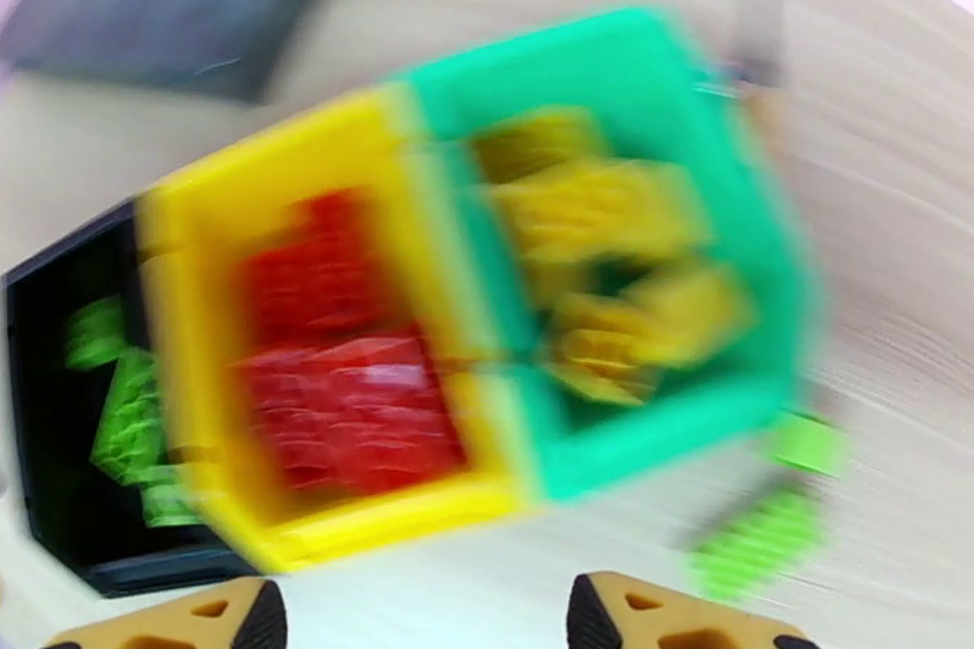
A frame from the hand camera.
Which is it in the photo: is the green lego at (807, 443) to the left or to the right of the yellow bin at (220, 210)?
Answer: right
Toward the green lego at (807, 443) in the image: is the yellow bin at (220, 210) moved up or down?
Answer: down
Seen from the wrist camera, is moving the green bin at (623, 64) toward the green lego at (807, 443) a move to the right or to the left?
Answer: right
If someone slid the green lego at (807, 443) over to the green bin at (623, 64), would it travel up or down in the frame?
Answer: up
Moving 7 cm along the pointing direction, do the gripper's fingertips overshoot the green lego at (807, 443)? (Y/N)
Answer: N
In the direction the gripper is pointing, would moving 9 cm leave the fingertips short of the yellow bin at (220, 210)? (Y/N)
Answer: Y
